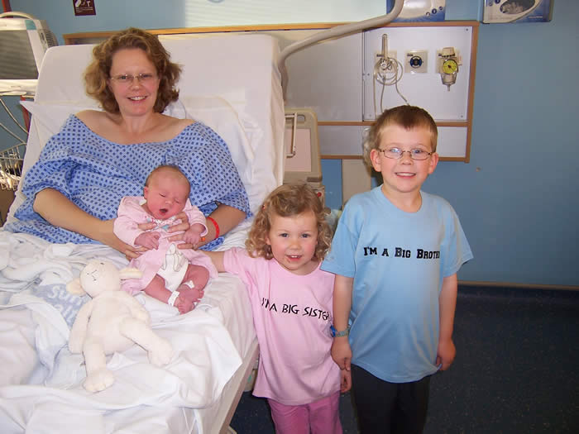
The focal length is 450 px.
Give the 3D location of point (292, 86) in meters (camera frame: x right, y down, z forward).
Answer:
(0.02, -0.71, 2.46)

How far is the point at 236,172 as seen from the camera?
1.64 meters

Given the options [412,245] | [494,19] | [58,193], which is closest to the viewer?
[412,245]

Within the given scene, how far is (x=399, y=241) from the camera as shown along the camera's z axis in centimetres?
119

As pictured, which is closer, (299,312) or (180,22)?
(299,312)

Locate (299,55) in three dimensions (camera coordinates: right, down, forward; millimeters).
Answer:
(55, -855, 2395)

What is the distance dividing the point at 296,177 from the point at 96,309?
4.18ft

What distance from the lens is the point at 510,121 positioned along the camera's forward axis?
2.38 metres

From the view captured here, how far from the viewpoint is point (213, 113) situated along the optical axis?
1812 millimetres

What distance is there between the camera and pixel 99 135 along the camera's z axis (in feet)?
5.33

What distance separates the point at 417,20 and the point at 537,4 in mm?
557

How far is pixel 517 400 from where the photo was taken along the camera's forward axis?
71.0 inches

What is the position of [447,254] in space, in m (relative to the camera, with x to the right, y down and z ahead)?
(0.44, 0.10, 1.24)

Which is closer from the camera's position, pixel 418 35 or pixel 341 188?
pixel 418 35

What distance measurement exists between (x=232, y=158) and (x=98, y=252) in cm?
67

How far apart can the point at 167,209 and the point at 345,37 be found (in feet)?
4.94

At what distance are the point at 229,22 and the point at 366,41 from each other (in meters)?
0.80

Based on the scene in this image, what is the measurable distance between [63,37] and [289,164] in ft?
5.33

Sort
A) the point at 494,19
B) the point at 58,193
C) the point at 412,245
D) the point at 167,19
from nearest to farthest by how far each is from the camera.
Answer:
the point at 412,245 < the point at 58,193 < the point at 494,19 < the point at 167,19

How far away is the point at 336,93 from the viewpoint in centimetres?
243

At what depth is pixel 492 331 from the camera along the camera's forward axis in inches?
90.2

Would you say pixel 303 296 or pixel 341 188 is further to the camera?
pixel 341 188

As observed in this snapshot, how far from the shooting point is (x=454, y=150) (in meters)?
2.40
